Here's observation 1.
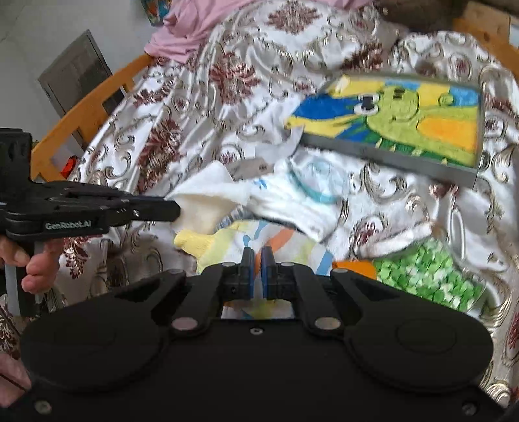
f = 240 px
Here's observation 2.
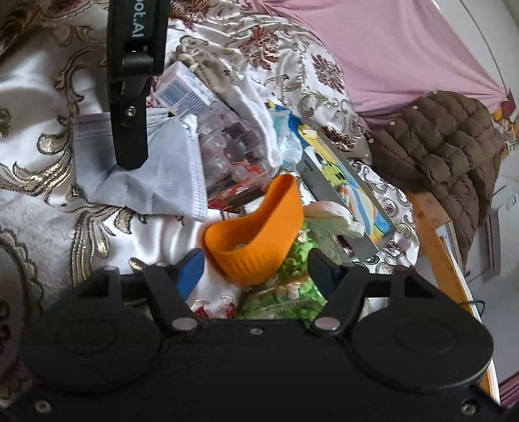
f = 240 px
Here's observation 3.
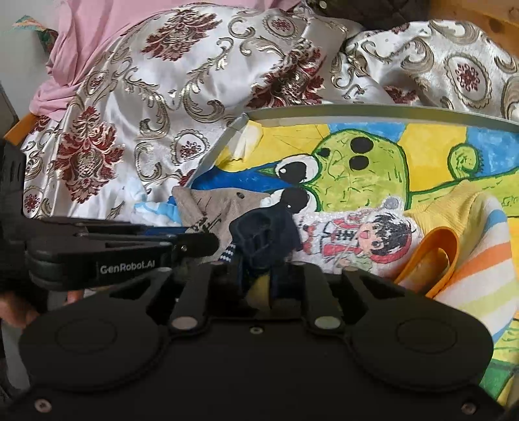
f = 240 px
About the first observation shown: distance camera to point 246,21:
62.2 centimeters
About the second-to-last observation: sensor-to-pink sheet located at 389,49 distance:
85.8 centimeters
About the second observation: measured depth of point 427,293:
6.6 centimeters
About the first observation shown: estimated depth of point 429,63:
39.1 centimeters
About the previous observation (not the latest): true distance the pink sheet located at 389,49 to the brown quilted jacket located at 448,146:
55.1 centimeters
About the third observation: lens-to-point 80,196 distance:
29.1 centimeters
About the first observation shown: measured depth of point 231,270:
9.4 centimeters
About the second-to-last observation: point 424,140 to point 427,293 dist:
97.0 centimeters
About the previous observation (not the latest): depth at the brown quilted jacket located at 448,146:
70.5 centimeters
